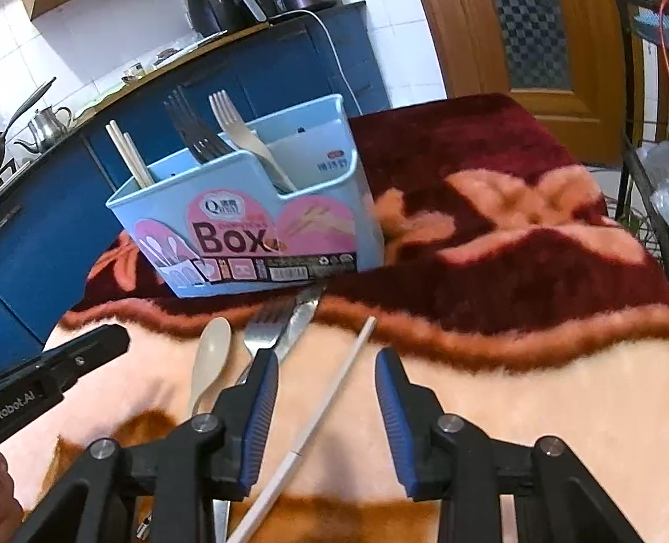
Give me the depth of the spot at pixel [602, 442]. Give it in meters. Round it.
0.10 m
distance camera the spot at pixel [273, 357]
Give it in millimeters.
116 mm
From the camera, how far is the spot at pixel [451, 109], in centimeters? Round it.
40 cm
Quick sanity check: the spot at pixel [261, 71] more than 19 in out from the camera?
yes
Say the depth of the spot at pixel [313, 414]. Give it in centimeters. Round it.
16 cm
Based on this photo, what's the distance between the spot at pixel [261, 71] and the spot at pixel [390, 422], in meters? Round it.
1.08 m
